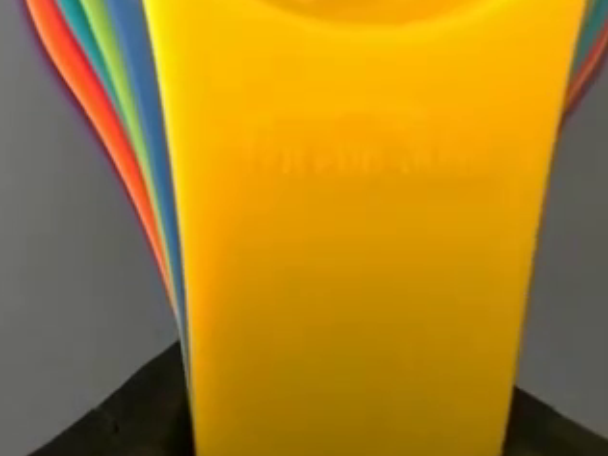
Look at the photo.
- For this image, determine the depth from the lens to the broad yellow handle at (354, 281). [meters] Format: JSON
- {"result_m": 0.063}
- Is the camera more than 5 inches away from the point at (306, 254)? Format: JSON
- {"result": false}
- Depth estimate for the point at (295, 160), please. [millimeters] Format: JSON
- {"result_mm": 59}
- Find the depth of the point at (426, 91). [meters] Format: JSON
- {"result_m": 0.058}
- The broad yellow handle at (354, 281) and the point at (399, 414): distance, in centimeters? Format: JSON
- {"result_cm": 1.6}
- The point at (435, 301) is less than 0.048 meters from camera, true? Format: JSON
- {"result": false}
